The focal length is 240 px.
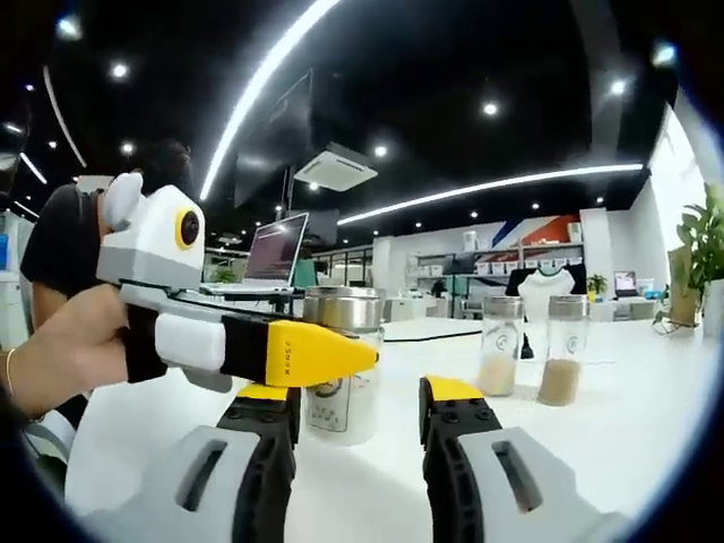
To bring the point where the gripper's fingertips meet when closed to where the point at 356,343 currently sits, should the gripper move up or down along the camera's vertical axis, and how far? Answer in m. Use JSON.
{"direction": "up", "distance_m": 0.025}

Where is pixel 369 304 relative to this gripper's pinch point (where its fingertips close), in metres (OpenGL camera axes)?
(-0.007, 0.039, 0.009)

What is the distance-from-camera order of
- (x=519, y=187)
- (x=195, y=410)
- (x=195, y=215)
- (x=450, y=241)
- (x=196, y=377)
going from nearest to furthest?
(x=196, y=377)
(x=195, y=215)
(x=195, y=410)
(x=519, y=187)
(x=450, y=241)

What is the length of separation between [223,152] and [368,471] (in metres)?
3.376

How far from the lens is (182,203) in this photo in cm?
11.5

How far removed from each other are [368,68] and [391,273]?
172.67 inches

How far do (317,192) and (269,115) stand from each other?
151.80 inches

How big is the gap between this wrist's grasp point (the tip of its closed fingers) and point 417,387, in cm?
19.5

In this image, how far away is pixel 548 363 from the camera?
0.190 m

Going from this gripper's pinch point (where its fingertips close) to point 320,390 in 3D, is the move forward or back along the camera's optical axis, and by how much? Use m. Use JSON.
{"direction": "back", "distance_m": 0.019}

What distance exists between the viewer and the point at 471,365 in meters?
0.354

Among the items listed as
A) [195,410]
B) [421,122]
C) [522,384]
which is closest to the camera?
[195,410]

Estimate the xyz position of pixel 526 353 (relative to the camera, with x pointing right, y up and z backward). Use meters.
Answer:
(0.306, -0.151, -0.343)

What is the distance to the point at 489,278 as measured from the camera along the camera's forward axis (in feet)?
15.010

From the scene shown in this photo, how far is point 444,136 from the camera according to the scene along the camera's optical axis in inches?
106.73

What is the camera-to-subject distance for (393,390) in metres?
0.275

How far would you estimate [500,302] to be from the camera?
0.234 metres

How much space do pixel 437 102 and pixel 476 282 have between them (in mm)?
3812

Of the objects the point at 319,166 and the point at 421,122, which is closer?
the point at 421,122

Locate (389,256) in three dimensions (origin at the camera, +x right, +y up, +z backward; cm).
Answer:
(70.3, 36.3, -564.8)

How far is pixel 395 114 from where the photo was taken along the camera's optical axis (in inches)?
94.87

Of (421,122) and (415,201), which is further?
(415,201)

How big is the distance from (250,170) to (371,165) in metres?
2.704

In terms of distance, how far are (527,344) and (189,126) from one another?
384.7 cm

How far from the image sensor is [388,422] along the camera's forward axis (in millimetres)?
195

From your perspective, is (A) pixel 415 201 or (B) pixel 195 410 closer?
(B) pixel 195 410

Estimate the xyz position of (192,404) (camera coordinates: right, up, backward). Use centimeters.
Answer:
(-17.2, -13.7, -17.3)
